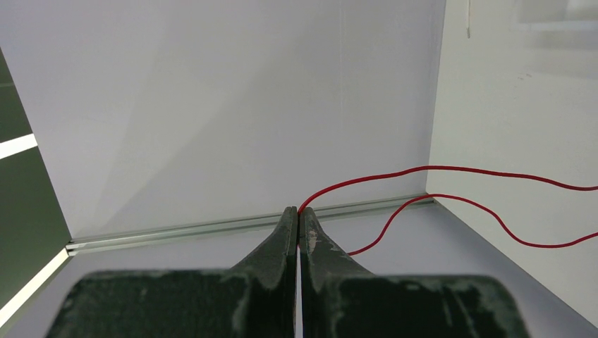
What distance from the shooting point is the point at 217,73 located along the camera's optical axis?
26.54 inches

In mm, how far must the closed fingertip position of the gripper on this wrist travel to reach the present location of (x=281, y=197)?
664

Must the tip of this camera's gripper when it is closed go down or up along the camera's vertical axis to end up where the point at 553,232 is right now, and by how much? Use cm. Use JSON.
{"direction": "down", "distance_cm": 8.2}

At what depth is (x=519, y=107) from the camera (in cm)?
51.9

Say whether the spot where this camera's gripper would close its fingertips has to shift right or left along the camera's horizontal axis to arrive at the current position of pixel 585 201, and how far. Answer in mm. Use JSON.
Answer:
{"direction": "right", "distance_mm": 403}

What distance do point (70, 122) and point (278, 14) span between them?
0.512 metres

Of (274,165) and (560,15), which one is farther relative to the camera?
(274,165)

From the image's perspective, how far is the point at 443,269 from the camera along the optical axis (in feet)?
2.047

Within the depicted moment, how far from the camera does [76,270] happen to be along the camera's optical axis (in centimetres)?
66.9

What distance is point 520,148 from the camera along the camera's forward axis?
52.8cm

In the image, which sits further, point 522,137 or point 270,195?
point 270,195

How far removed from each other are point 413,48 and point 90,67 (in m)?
0.718

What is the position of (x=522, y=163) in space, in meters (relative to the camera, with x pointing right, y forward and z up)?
(0.382, 0.525, 0.011)

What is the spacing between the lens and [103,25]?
606mm

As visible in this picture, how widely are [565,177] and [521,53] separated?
0.703 feet

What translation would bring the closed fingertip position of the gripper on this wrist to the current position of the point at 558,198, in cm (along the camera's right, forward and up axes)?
(39.8, 31.9, -2.5)

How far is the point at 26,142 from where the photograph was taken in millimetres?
1925

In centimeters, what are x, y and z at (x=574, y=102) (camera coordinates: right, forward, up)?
(38.5, 42.9, 9.7)

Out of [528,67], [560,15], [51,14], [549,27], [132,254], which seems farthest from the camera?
[132,254]

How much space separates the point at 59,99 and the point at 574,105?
92.9cm

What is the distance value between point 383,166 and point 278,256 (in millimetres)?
778

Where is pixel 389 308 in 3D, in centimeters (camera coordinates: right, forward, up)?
(0.9, 3.1, -1.4)

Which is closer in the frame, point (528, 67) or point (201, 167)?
point (528, 67)

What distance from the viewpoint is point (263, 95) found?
70.7cm

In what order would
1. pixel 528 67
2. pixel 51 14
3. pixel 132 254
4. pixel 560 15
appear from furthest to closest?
pixel 132 254
pixel 51 14
pixel 528 67
pixel 560 15

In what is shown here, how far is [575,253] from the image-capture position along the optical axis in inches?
17.76

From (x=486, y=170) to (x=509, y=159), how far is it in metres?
0.064
